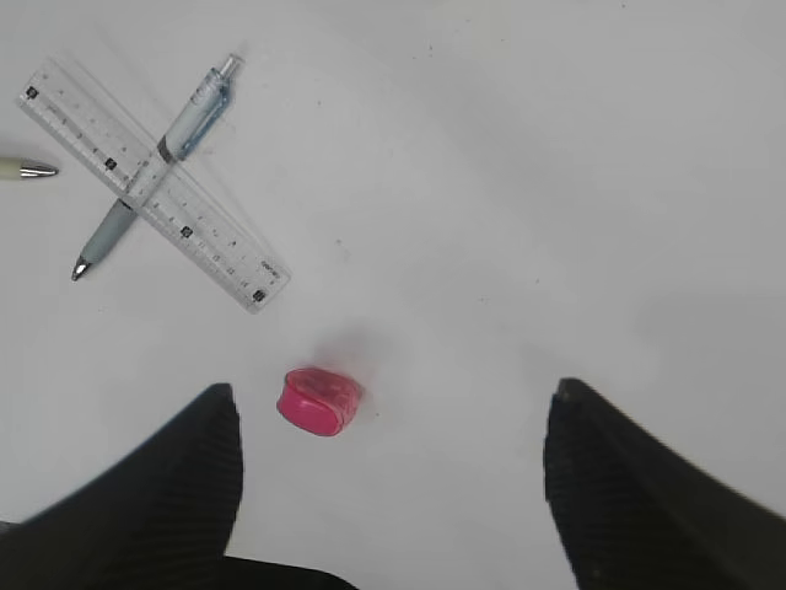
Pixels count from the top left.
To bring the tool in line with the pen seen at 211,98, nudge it left.
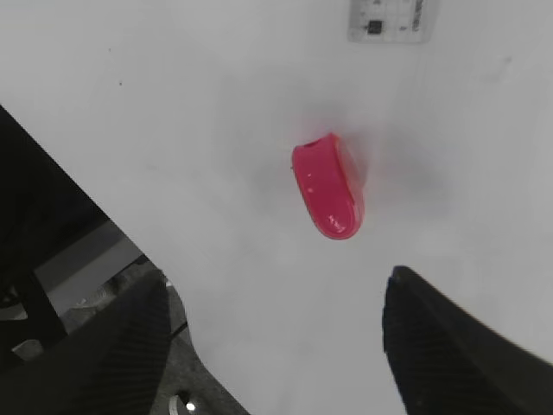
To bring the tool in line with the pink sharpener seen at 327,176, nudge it right.
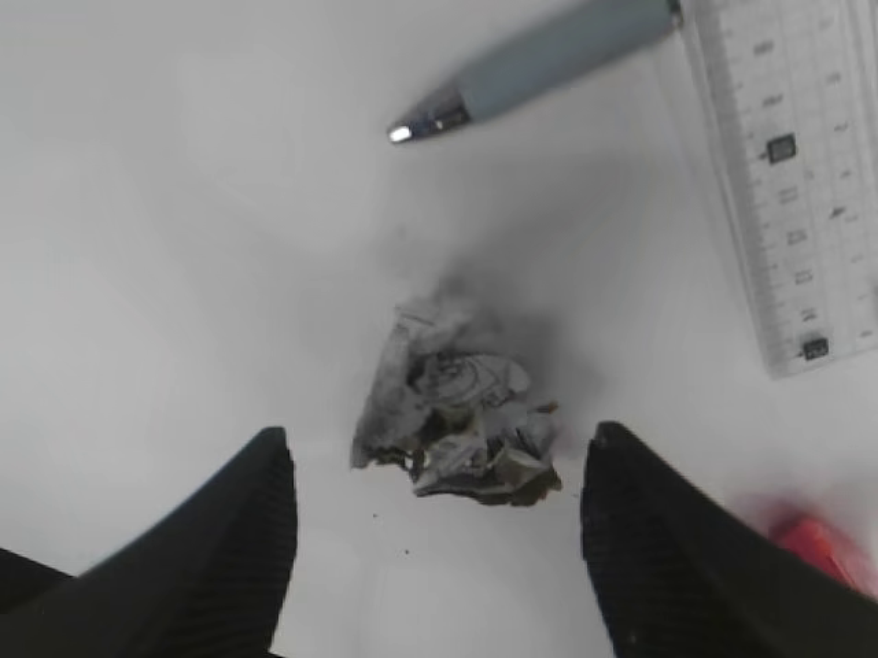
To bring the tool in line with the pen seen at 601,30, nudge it right.
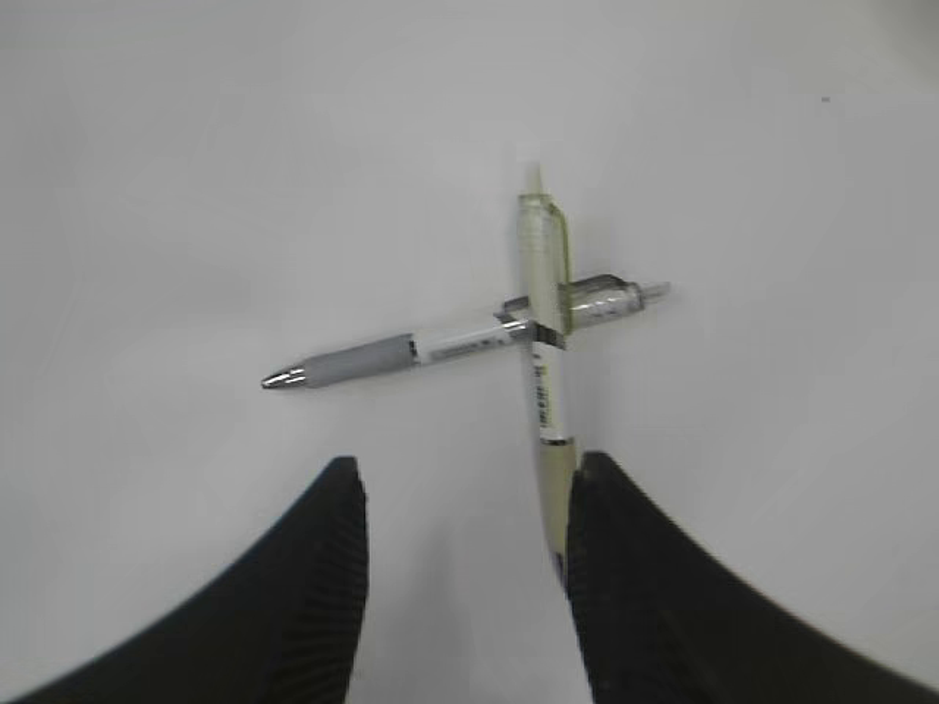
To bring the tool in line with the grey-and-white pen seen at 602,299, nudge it right.
